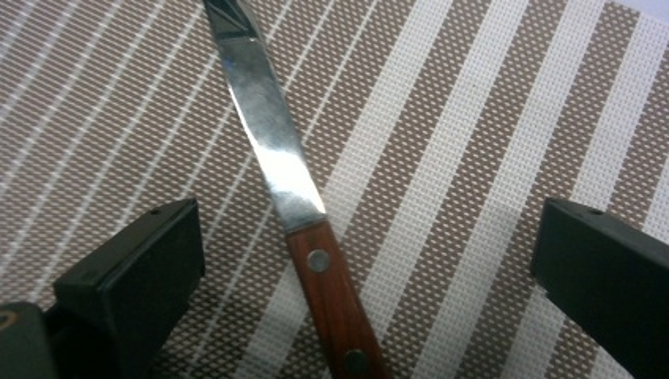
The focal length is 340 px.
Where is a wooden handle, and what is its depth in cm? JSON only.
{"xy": [349, 343], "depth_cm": 9.5}
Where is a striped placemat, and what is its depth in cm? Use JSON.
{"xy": [477, 106], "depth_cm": 10.8}
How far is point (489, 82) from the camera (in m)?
0.109
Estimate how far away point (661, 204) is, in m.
0.103
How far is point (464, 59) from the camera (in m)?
0.110
